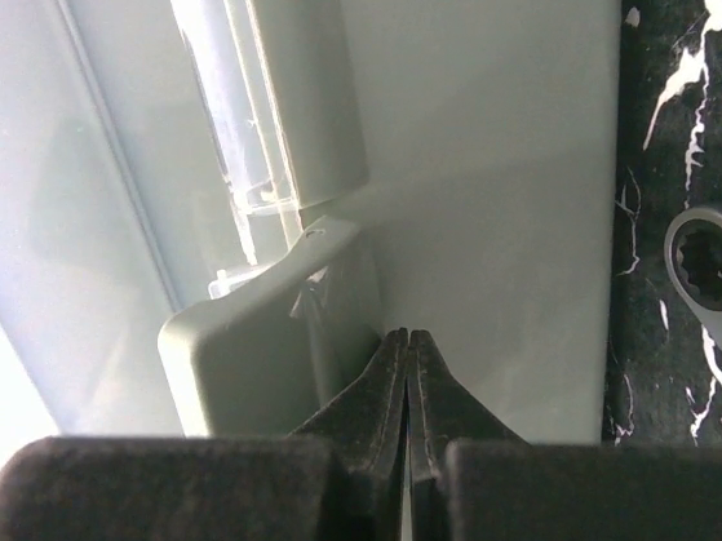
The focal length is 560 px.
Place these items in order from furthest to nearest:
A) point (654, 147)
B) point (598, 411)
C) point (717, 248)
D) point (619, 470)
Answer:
point (598, 411) > point (654, 147) > point (717, 248) > point (619, 470)

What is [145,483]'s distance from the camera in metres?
0.03

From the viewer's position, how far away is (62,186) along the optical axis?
0.15 meters

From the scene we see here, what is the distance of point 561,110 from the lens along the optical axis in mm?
165

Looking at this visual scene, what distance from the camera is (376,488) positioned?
0.04 m

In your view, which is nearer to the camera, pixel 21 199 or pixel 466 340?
pixel 21 199

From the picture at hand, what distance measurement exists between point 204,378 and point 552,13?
0.13m

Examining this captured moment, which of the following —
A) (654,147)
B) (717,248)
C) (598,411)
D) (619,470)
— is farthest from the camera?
(598,411)

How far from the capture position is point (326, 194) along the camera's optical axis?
14.8cm

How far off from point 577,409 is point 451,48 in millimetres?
153

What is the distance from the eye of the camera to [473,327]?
0.18 m

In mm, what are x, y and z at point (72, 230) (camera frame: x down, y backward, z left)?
(-11, -159, 77)

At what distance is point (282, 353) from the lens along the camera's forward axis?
0.12 m

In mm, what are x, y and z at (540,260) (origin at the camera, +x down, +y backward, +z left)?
(-3, -185, -61)

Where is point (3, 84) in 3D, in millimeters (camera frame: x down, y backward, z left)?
(-45, -142, 85)

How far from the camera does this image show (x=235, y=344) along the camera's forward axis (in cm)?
10.7

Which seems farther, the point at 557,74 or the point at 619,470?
the point at 557,74

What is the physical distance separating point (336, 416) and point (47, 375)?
122 millimetres

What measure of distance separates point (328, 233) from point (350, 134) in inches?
1.05

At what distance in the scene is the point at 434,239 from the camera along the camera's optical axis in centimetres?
16.7

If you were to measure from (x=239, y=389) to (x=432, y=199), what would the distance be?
0.266 feet

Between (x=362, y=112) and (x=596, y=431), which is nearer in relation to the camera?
(x=362, y=112)
